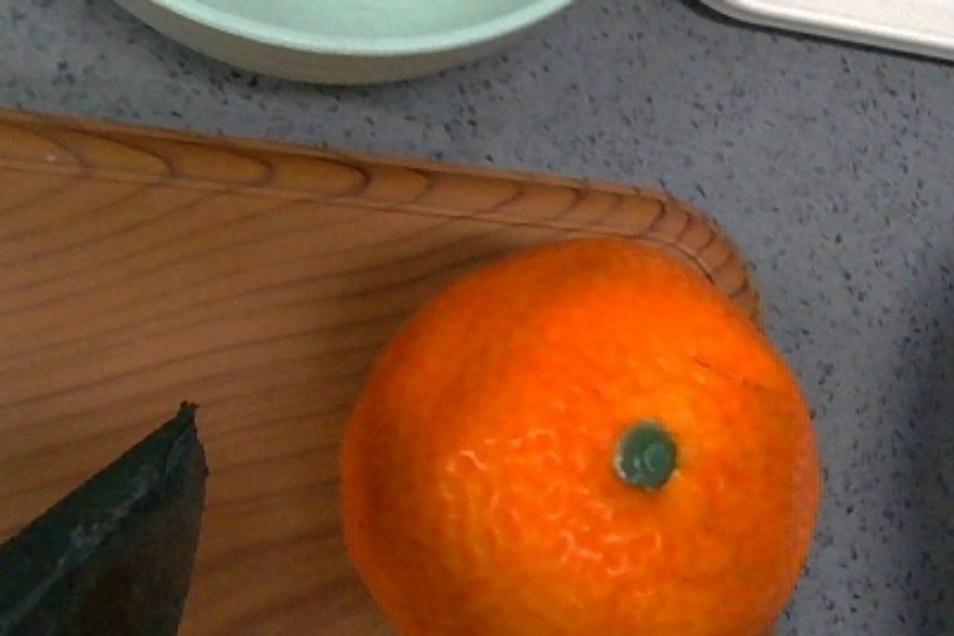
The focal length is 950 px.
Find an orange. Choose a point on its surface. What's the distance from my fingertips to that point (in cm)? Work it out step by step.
Where the fingertips would meet: at (598, 457), depth: about 10.2 cm
Orange: at (580, 466), depth: about 12.2 cm
Ahead = object depth - fingertip depth = 12.2 - 10.2 = 2.0 cm
Right of the fingertips: about 0.0 cm
Down from the fingertips: about 0.5 cm
Straight-line distance = sqrt(ahead^2 + right^2 + down^2) = sqrt(2.0^2 + 0.0^2 + 0.5^2) = 2.1 cm
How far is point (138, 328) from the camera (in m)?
0.18
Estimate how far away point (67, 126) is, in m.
0.18
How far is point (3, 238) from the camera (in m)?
0.18
